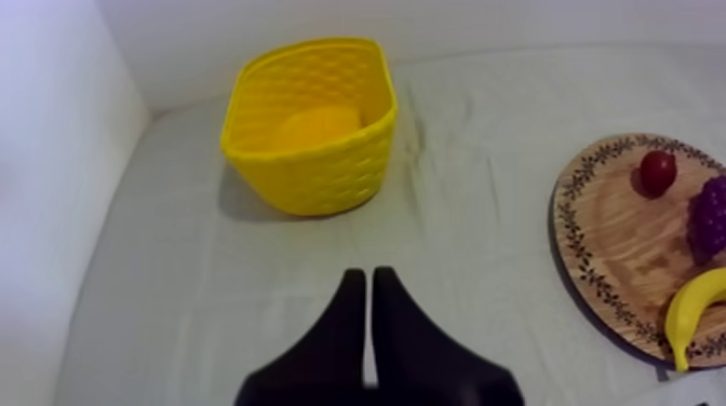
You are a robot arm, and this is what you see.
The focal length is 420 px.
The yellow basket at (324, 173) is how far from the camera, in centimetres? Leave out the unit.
42.0
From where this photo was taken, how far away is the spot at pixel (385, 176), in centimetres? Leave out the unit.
51.9
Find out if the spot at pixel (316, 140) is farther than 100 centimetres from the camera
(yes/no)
No
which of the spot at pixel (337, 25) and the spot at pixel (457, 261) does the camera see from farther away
spot at pixel (337, 25)
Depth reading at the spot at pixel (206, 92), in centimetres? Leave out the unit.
68.8
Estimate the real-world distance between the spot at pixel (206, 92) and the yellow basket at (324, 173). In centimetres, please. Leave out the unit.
39.7
